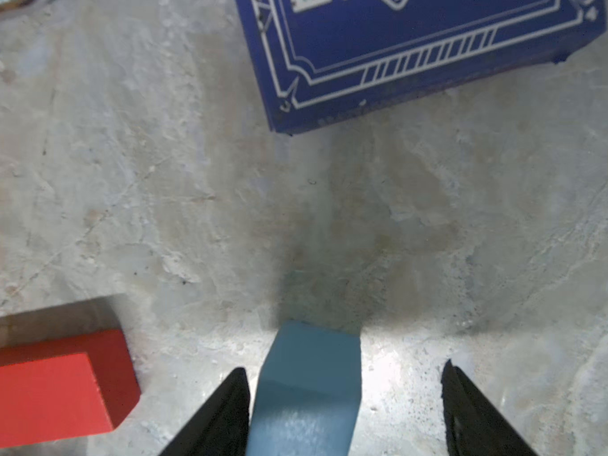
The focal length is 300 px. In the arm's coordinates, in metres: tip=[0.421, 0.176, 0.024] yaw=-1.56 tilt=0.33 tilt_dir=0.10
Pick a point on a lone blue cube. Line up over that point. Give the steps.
Lone blue cube: pixel (306, 393)
Where the gripper would land: (340, 384)
Offset right in the image ≈ -0.008 m
Offset up in the image ≈ 0.007 m (measured in the arm's xy plane; from this camera angle, the point appears below the landing spot)
Image right, in the arm's axes = (cos(yaw), sin(yaw)) = (cos(-1.56), sin(-1.56)) = (0.011, -1.000)
Image up, in the arm's axes = (-sin(yaw), cos(yaw)) = (1.000, 0.011)
Move = offset right × image right + offset up × image up = -0.008 × (0.011, -1.000) + 0.007 × (1.000, 0.011) = (0.007, 0.008) m
Goal = tip + move = (0.421, 0.176) + (0.007, 0.008) = (0.428, 0.184) m
Length of the move = √(0.007² + 0.008²) = 0.011 m
Lined up before moving (within 0.02 m)? 0.011 < 0.02, so yes
